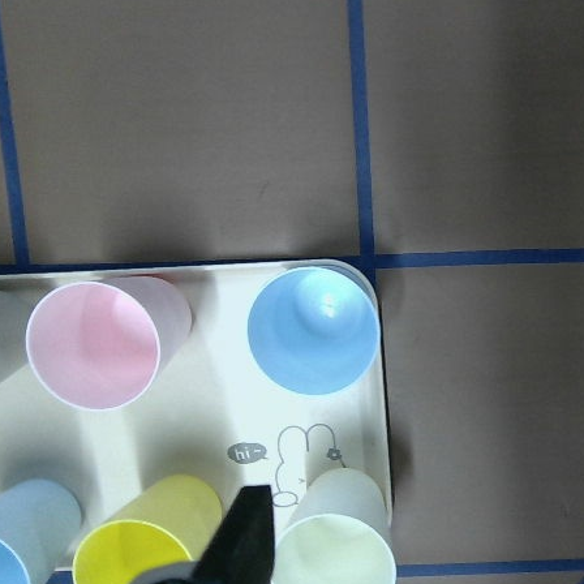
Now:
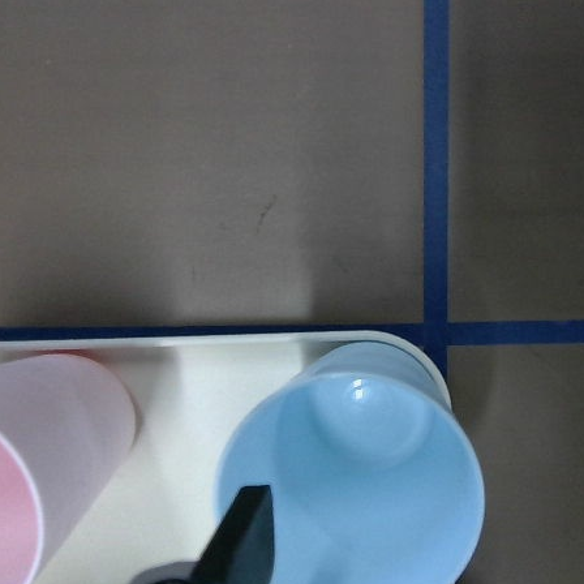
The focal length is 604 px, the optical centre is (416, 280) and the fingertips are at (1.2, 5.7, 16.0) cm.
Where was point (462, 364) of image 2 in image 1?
[384, 279]
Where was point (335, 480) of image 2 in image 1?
[309, 344]
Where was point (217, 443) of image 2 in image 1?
[238, 330]
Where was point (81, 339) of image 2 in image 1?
[158, 267]
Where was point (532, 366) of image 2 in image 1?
[426, 280]
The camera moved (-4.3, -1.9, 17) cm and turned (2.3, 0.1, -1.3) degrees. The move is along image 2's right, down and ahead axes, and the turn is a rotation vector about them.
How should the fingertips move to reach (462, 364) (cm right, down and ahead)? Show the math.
Same point in image 1: (384, 279)
Lens distortion: small
With the camera's turn undone = (384, 279) rotated by (-2.3, -0.1, 1.3) degrees = (383, 303)
Disparity in x = 383 - 462 = -79 px
Pixels from centre = 383 - 416 = -33 px
Depth = (focal length × move right - pixels from centre × move ahead) / disparity = (604 × (-4.3) - (-33) × 17) / (-79) = (-2597.2 - (-561)) / (-79) = -2036.2 / (-79) = 25.8 cm
Right of the camera = (x - centre x) × depth / focal length = (462 - 416) × 25.8 / 604 = 2.0 cm
Down from the camera = (y - centre y) × depth / focal length = (364 - 280) × 25.8 / 604 = 3.6 cm
From the fingertips = (right, down, depth) - fingertips = (2.0, 3.6, 25.8) - (1.2, 5.7, 16.0) = (0.8, -2.1, 9.8) cm
Between the fingers? no
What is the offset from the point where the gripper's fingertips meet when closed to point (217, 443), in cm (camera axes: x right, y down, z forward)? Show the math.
Same point in image 1: (238, 330)
Lens distortion: small
With the camera's turn undone = (238, 330) rotated by (-2.3, -0.1, 1.3) degrees = (235, 350)
Disparity in y = 350 - 443 = -93 px
Pixels from centre = 350 - 280 = 70 px
Depth = (focal length × move down - pixels from centre × move ahead) / disparity = (604 × (-1.9) - 70 × 17) / (-93) = (-1147.6 - 1190) / (-93) = -2337.6 / (-93) = 25.1 cm
Right of the camera = (x - centre x) × depth / focal length = (217 - 416) × 25.1 / 604 = -8.3 cm
Down from the camera = (y - centre y) × depth / focal length = (443 - 280) × 25.1 / 604 = 6.8 cm
From the fingertips = (right, down, depth) - fingertips = (-8.3, 6.8, 25.1) - (1.2, 5.7, 16.0) = (-9.5, 1.1, 9.1) cm
Between the fingers? no
